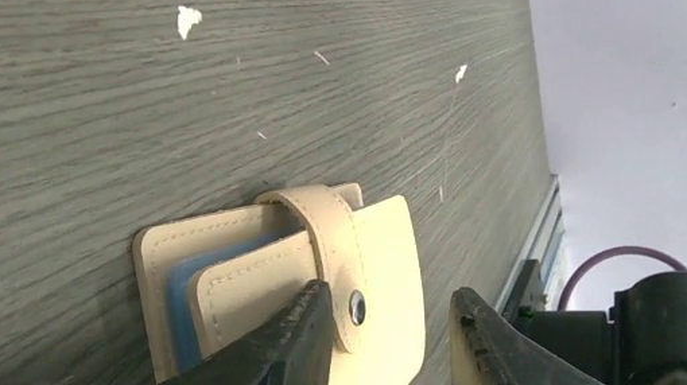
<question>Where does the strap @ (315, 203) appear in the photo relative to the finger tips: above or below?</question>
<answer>above</answer>
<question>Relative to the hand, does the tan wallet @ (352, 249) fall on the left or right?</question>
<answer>left</answer>
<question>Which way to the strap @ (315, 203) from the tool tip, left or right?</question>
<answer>left</answer>
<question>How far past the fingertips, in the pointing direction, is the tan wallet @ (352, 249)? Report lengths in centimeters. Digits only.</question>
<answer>2</answer>
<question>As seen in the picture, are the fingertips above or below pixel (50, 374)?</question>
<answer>above</answer>
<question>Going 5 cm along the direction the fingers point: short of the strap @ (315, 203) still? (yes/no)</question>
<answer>no</answer>
